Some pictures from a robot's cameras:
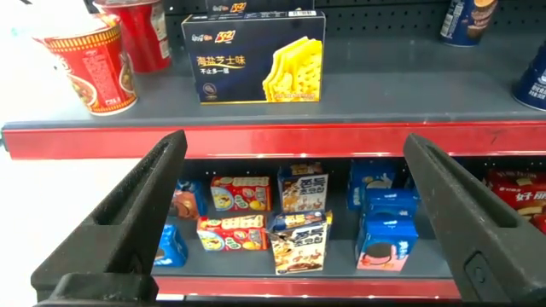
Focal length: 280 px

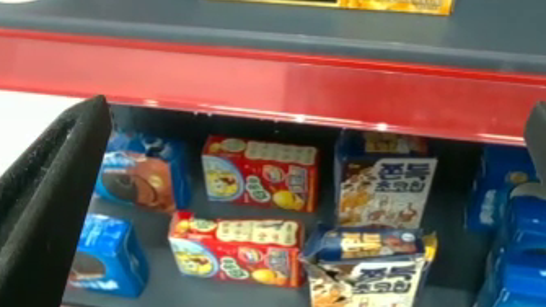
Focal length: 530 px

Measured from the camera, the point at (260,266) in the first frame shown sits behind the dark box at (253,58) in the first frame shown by 295 millimeters.
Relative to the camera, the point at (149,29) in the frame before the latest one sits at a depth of 457 millimeters.
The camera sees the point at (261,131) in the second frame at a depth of 748 millimeters.
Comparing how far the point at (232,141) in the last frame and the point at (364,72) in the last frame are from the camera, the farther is the point at (232,141) in the last frame.
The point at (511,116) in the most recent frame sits 304 millimeters from the camera.
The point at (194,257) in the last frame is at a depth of 655 millimeters.
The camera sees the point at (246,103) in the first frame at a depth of 385 millimeters.
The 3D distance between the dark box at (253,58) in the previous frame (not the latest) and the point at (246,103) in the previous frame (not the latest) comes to 64 millimeters.
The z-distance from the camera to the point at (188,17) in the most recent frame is 348 millimeters.
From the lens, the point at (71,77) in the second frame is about 372 millimeters away.
